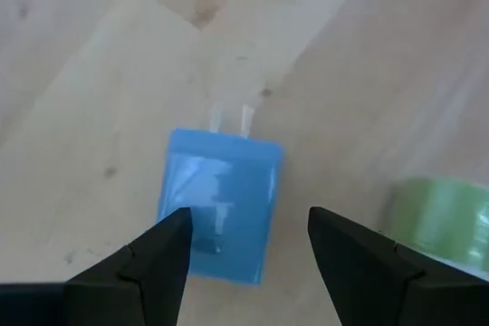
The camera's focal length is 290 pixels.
**how far sideways is the green block from the tool tip
No need to be exact.**
right: 74 millimetres

**Camera view: the blue plug adapter left or right of the gripper?**
left

**Quick check: fingertips to the blue plug adapter, along the approach axis, how far? No need to be exact.**
9 millimetres

